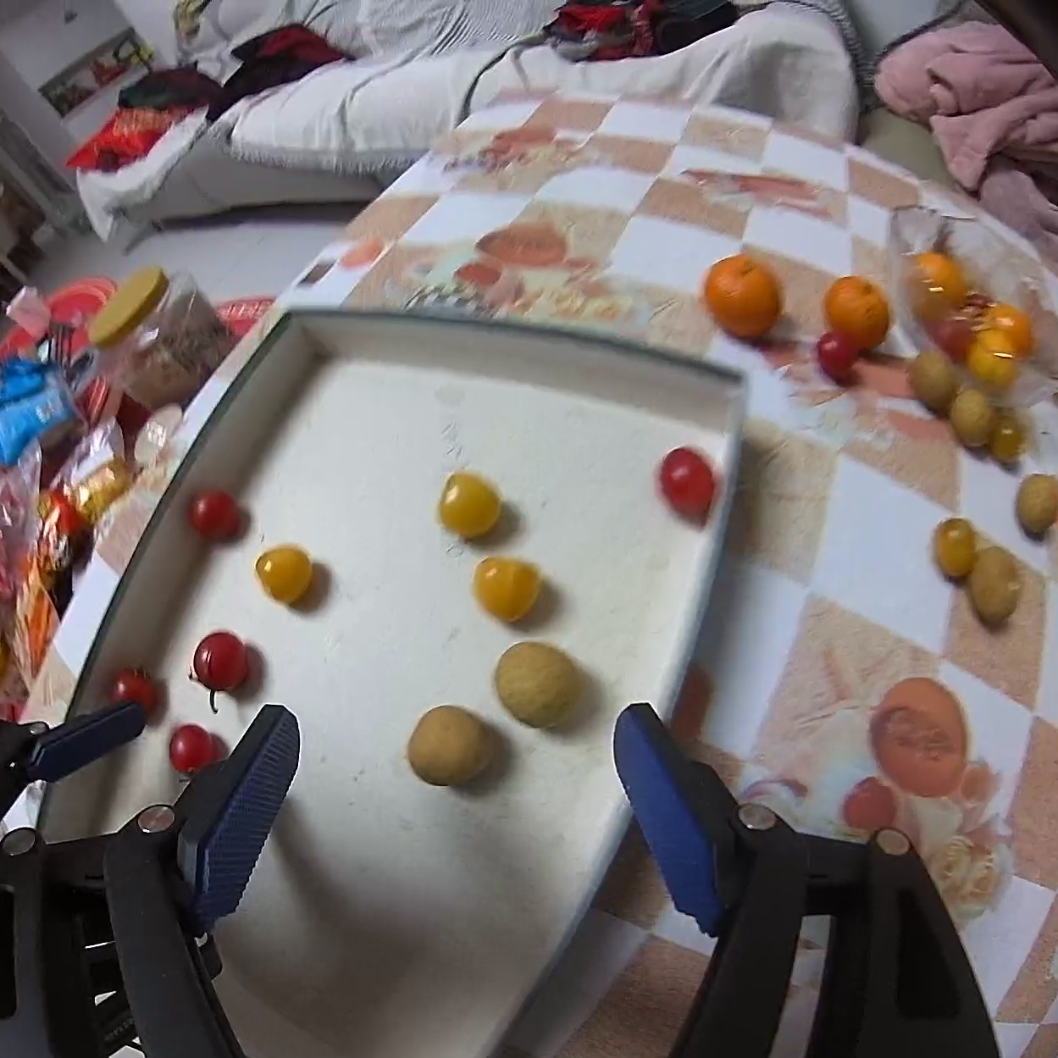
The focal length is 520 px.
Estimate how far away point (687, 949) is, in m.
0.125
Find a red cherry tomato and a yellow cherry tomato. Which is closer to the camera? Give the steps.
Red cherry tomato: at (686, 475), depth ≈ 15.9 cm
Yellow cherry tomato: at (286, 567), depth ≈ 18.7 cm
Compare the depths: 15.9 < 18.7
Closer: red cherry tomato
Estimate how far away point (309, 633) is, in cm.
19.4
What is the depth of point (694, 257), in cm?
21.7
